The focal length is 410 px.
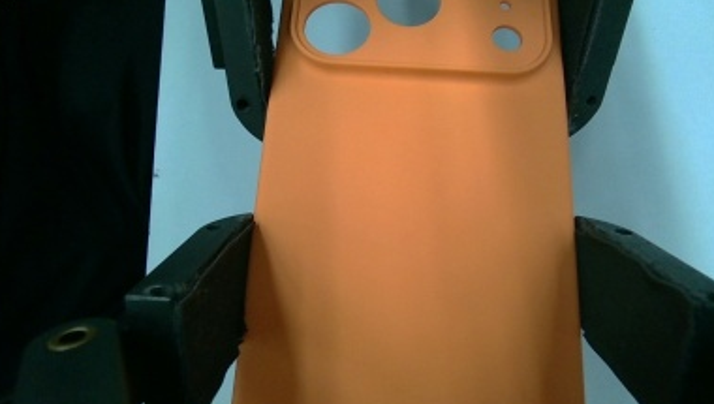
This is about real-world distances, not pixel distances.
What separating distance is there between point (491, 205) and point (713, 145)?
15.4 centimetres

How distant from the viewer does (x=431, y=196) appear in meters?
0.088

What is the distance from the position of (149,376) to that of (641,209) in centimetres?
18.4

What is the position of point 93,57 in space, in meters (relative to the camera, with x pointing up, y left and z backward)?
(0.094, 0.171, -0.270)

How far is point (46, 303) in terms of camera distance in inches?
9.93

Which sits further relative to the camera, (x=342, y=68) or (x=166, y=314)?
(x=342, y=68)

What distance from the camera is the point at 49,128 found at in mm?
261

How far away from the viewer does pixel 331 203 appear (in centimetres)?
8.8

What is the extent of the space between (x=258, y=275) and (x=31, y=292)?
242mm

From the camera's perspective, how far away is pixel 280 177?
0.090 metres

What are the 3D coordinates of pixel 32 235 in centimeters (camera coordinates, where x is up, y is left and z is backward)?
(-2.0, 19.4, -24.9)

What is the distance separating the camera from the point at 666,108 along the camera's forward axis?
0.178 meters

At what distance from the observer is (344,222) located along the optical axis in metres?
0.088

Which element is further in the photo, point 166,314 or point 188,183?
point 188,183

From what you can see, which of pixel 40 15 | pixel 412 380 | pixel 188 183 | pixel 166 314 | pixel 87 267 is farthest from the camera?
pixel 40 15

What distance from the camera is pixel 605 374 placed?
5.88 inches

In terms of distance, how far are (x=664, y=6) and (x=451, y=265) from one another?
0.199 meters

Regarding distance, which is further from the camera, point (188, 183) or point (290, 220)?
point (188, 183)

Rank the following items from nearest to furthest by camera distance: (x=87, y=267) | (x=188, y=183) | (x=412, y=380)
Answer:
(x=412, y=380)
(x=188, y=183)
(x=87, y=267)

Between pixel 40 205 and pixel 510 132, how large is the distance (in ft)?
0.913

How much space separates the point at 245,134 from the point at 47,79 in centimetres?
18.0

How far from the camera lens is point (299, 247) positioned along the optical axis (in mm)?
87

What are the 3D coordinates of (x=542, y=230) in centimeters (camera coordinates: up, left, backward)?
(-0.6, -4.0, -8.6)
